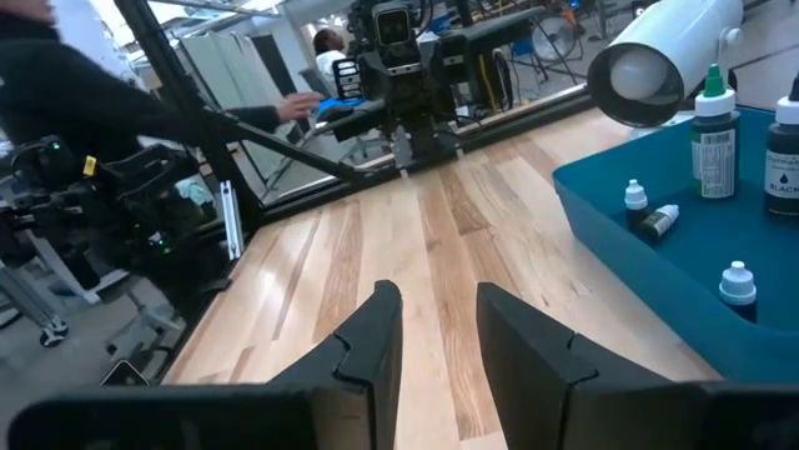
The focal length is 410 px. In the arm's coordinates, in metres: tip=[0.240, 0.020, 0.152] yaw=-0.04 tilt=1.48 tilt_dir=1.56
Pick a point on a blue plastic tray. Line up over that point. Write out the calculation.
Blue plastic tray: at (725, 231)
Where the gripper would land: below the picture
Gap right in the picture ~ 0.226 m
Gap up in the picture ~ 0.219 m
Picture right, in the arm's axes = (cos(yaw), sin(yaw)) = (cos(-0.04), sin(-0.04)) = (0.999, -0.040)
Picture up, in the arm's axes = (-sin(yaw), cos(yaw)) = (0.040, 0.999)
Move = gap right * picture right + gap up * picture up = 0.226 * (0.999, -0.040) + 0.219 * (0.040, 0.999) = (0.235, 0.210) m
New position = tip + move = (0.240, 0.020) + (0.235, 0.210) = (0.475, 0.230) m
Length of the move = sqrt(0.235**2 + 0.210**2) = 0.315 m
Lined up before moving (within 0.02 m)? 0.315 >= 0.02, so no
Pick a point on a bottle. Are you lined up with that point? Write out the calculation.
Bottle: at (714, 124)
Where the gripper would land: below the picture
Gap right in the picture ~ 0.251 m
Gap up in the picture ~ 0.273 m
Picture right, in the arm's axes = (cos(yaw), sin(yaw)) = (cos(-0.04), sin(-0.04)) = (0.999, -0.040)
Picture up, in the arm's axes = (-sin(yaw), cos(yaw)) = (0.040, 0.999)
Move = gap right * picture right + gap up * picture up = 0.251 * (0.999, -0.040) + 0.273 * (0.040, 0.999) = (0.262, 0.263) m
New position = tip + move = (0.240, 0.020) + (0.262, 0.263) = (0.502, 0.283) m
Length of the move = sqrt(0.262**2 + 0.263**2) = 0.371 m
Lined up (within 0.02 m)? 0.371 >= 0.02, so no
